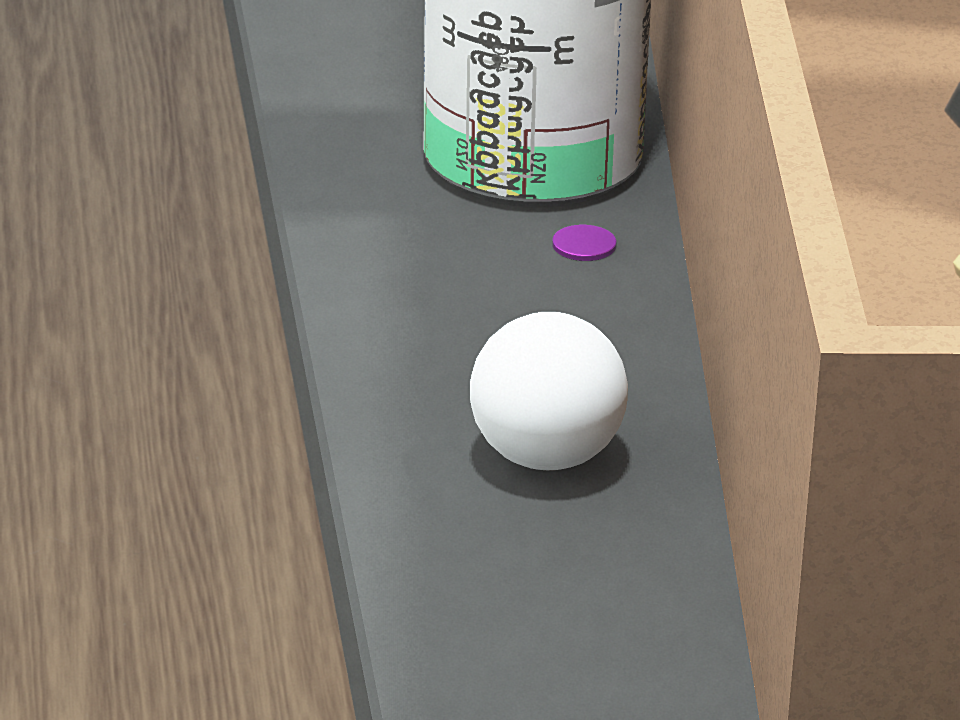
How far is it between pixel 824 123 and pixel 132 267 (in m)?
1.808

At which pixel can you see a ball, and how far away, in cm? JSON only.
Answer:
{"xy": [548, 391], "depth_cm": 73.2}

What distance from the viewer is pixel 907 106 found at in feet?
3.052

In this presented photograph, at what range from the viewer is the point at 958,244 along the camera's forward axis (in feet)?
2.806

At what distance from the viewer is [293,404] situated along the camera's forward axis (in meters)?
2.487

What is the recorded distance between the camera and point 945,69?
95.3cm

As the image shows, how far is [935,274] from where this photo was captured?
84.0cm

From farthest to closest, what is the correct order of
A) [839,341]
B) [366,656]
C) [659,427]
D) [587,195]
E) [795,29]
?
[795,29]
[587,195]
[659,427]
[366,656]
[839,341]

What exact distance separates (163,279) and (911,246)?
72.95 inches

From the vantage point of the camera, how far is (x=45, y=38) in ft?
10.111

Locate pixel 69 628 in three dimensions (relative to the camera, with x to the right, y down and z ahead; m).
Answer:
(-0.305, 0.199, 2.216)

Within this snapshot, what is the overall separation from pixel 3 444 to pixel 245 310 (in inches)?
11.25

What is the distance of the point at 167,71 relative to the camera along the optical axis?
3021 millimetres

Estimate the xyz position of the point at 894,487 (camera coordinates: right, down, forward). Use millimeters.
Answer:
(82, 25, 593)

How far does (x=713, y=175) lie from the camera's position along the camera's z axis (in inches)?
30.56

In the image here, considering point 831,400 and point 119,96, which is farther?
point 119,96

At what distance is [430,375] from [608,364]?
0.071m

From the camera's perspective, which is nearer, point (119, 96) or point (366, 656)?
point (366, 656)
